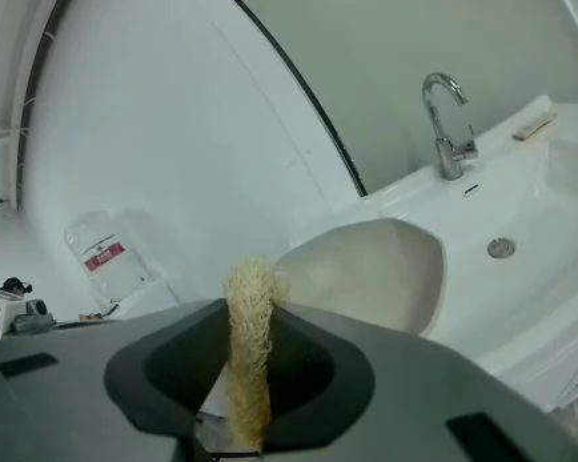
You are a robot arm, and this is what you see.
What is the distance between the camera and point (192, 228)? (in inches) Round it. I'd estimate 30in.
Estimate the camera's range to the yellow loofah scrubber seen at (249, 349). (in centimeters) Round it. About 10cm.
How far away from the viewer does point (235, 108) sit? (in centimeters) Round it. About 52cm from the camera.
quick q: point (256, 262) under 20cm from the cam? Yes
